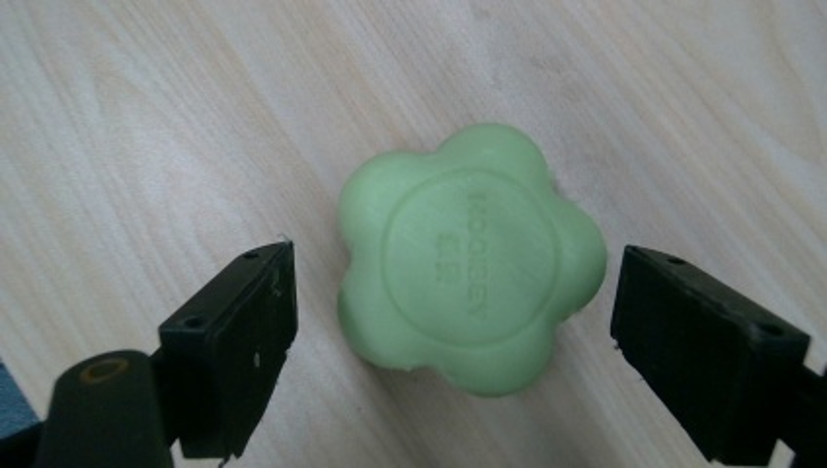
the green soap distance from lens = 0.093 metres.
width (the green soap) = 0.058 metres.
